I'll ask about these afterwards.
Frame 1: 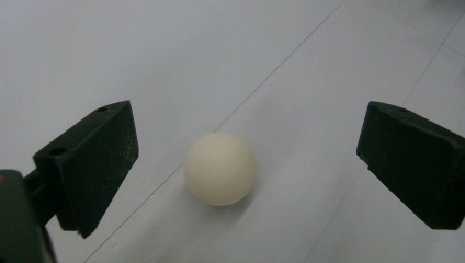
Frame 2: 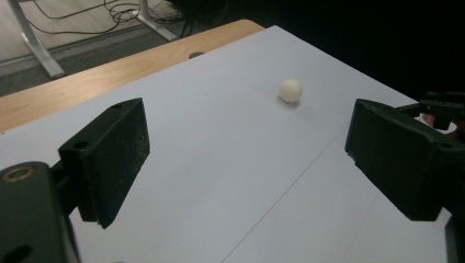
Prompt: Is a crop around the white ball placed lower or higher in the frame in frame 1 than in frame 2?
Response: Lower

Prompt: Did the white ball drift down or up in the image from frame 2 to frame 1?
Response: Down

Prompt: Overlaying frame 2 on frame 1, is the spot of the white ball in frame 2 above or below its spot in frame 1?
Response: Above

